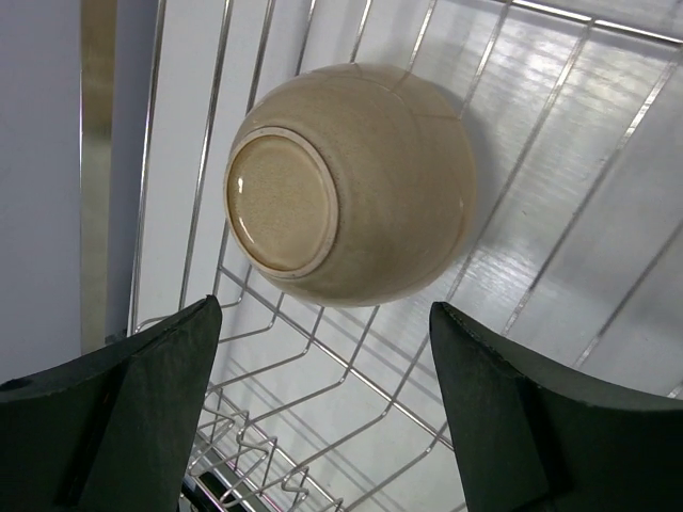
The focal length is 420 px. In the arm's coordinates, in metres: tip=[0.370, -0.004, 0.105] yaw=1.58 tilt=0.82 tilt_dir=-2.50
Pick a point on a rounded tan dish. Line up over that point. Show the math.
Rounded tan dish: at (349, 175)
Spot straight below the gripper: (344, 297)
Offset right in the picture ≈ 0.005 m
Offset up in the picture ≈ 0.047 m
Picture right, in the arm's axes = (cos(yaw), sin(yaw)) = (cos(1.58), sin(1.58)) = (-0.009, 1.000)
Picture up, in the arm's axes = (-sin(yaw), cos(yaw)) = (-1.000, -0.009)
Move = offset right × picture right + offset up × picture up = 0.005 × (-0.009, 1.000) + 0.047 × (-1.000, -0.009) = (-0.047, 0.005) m
Target = tip + move = (0.370, -0.004) + (-0.047, 0.005) = (0.323, 0.001) m
Length of the move = √((-0.047)² + 0.005²) = 0.047 m
Lined up to begin with (within 0.02 m)? 0.047 ≥ 0.02, so no
